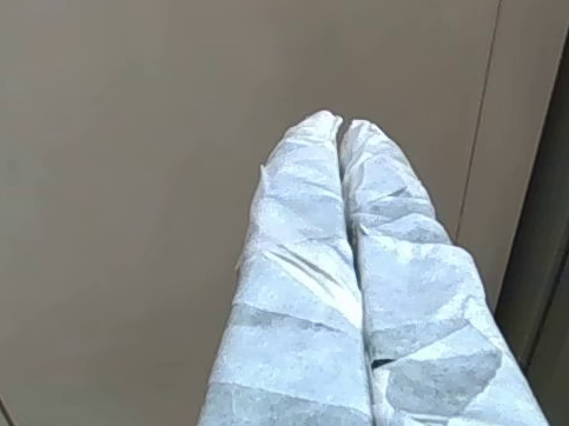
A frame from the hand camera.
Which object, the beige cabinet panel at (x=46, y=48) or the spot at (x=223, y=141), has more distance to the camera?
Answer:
The spot at (x=223, y=141), I'd say.
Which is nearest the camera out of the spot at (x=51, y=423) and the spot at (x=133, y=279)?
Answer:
the spot at (x=133, y=279)
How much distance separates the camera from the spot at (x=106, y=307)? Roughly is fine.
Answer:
Around 26 in.
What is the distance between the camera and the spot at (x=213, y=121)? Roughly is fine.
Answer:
Around 22 in.
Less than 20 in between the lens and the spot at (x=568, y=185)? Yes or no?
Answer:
no
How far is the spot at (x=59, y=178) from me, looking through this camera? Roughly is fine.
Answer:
The camera is 22 in from the spot at (x=59, y=178).
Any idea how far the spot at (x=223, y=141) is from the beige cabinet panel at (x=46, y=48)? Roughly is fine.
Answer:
Straight line: 6 in.
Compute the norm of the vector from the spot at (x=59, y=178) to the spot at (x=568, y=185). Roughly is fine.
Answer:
Just about 18 in.
